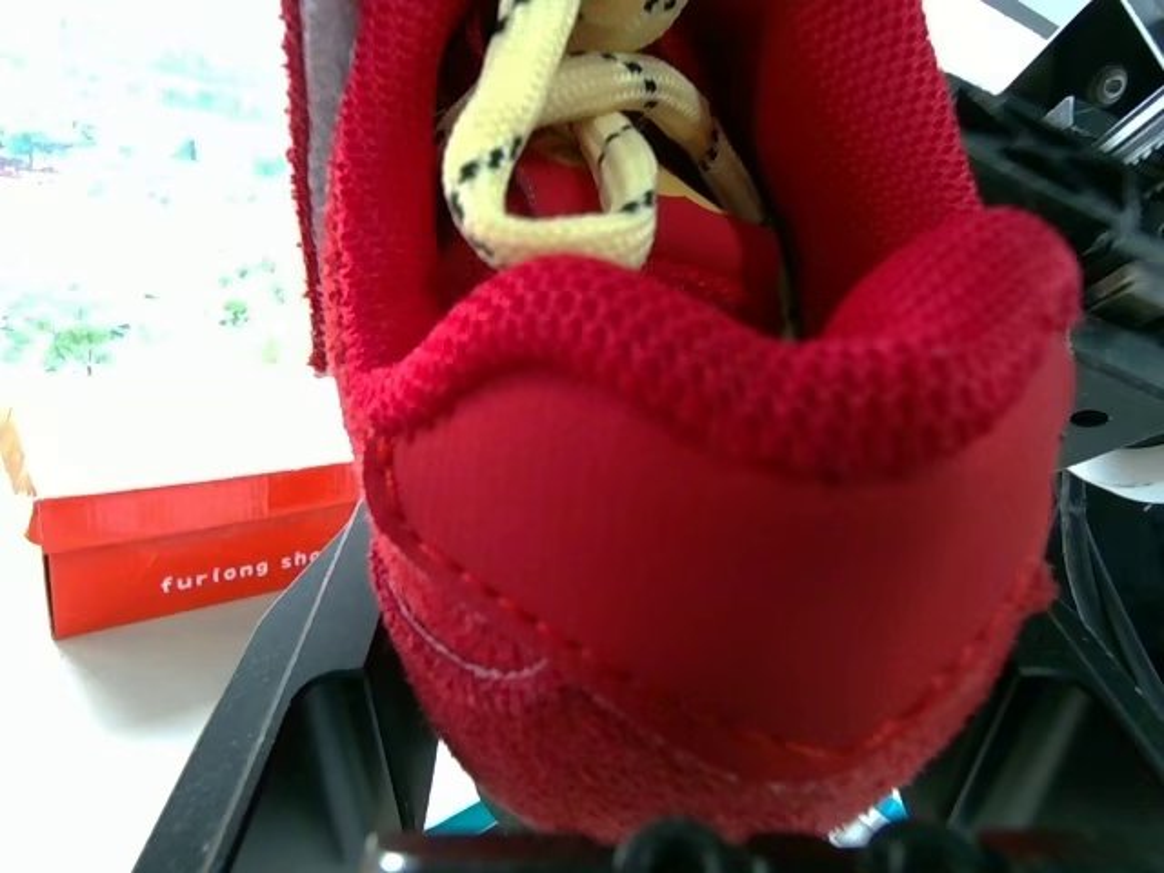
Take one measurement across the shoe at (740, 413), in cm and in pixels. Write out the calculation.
Actual size ≈ 5.6 cm
Edge pixels: (348, 424), (1068, 405)
Size in the image = sqrt((1068 - 348)^2 + (424 - 405)^2) = 720 px
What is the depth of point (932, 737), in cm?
6.0
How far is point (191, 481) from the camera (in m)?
0.362
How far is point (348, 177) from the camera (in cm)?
5.6
